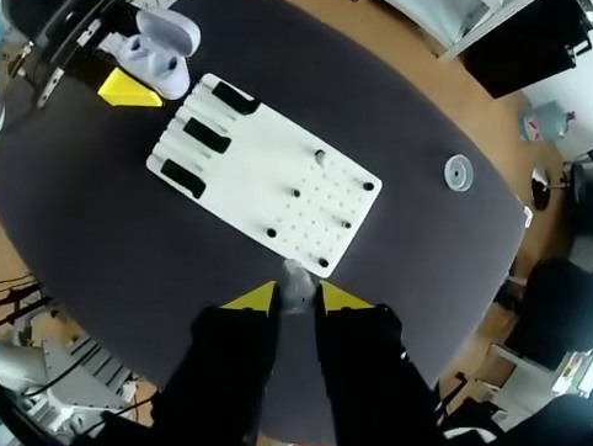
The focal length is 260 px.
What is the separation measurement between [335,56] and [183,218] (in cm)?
32.2

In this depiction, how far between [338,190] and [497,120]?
163.1cm

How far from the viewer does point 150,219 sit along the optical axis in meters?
0.319

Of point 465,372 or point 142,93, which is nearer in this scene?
point 142,93

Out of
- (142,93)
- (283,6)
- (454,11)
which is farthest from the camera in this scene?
(454,11)

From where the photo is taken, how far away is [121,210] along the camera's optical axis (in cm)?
31.1

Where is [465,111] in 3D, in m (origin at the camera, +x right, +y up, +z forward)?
(0.989, 0.622, 1.179)

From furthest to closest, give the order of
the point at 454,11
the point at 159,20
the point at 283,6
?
the point at 454,11
the point at 283,6
the point at 159,20

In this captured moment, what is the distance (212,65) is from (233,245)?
0.256m

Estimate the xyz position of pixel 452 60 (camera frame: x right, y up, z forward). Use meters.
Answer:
(0.949, 0.954, 1.140)

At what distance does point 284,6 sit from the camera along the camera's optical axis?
31.0 centimetres

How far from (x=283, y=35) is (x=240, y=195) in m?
0.250

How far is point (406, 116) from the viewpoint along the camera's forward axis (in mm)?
354

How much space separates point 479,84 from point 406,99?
4.748 feet

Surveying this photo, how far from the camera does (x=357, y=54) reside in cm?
33.4

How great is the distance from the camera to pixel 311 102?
33.3 centimetres

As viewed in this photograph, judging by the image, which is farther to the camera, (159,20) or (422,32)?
(422,32)

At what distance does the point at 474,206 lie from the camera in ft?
1.276

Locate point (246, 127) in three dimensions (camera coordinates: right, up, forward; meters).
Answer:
(-0.066, 0.123, 0.319)

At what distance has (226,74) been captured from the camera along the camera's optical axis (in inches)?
12.31

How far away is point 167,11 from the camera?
0.311 ft

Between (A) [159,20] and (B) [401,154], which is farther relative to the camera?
(B) [401,154]

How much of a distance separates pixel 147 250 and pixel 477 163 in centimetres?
56.3
